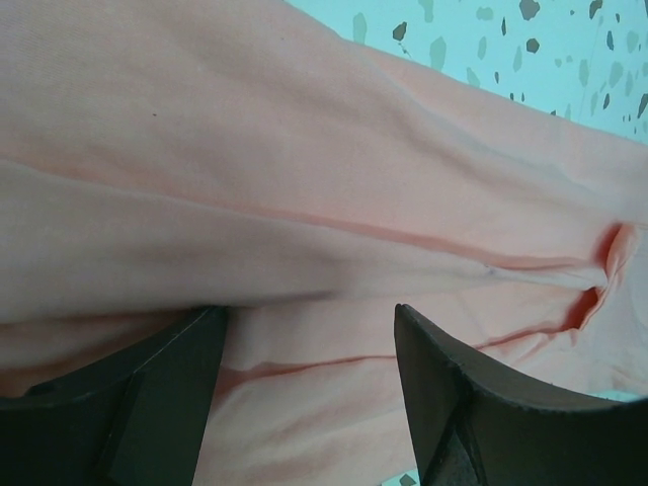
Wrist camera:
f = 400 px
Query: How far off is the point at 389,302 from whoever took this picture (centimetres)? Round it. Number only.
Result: 21
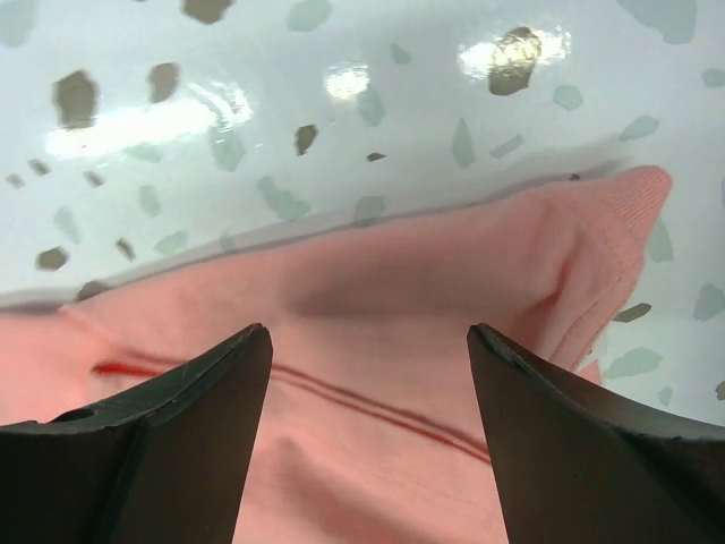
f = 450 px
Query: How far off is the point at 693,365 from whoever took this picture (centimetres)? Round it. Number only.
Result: 16
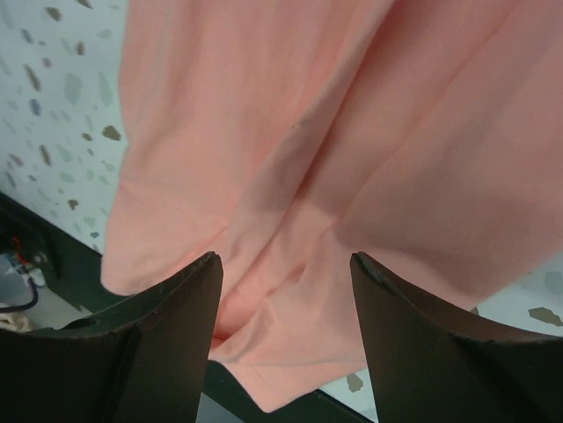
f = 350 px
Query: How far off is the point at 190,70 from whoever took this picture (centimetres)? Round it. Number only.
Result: 17
